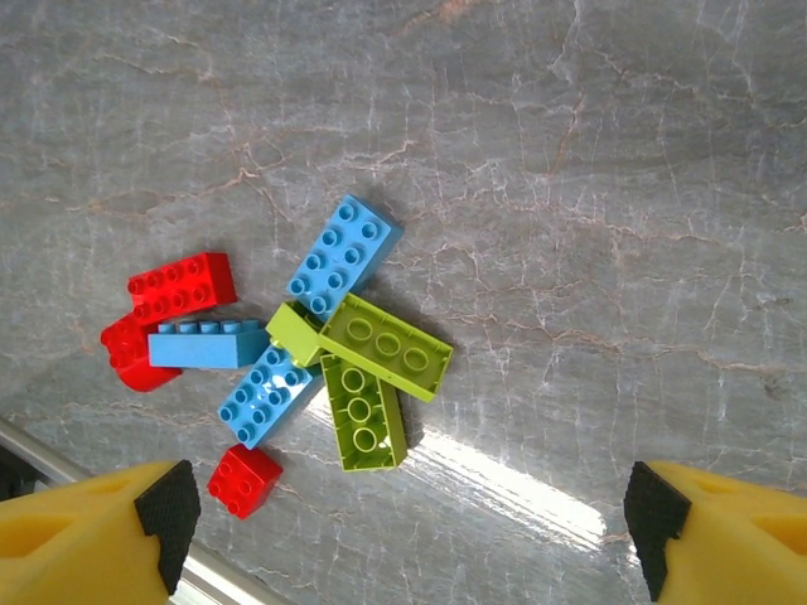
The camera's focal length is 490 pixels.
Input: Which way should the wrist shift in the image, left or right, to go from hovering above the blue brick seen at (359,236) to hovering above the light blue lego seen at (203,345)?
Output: left
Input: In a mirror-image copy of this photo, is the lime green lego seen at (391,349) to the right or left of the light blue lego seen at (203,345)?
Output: left
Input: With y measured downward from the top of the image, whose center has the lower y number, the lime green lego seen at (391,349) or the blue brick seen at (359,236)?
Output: the blue brick
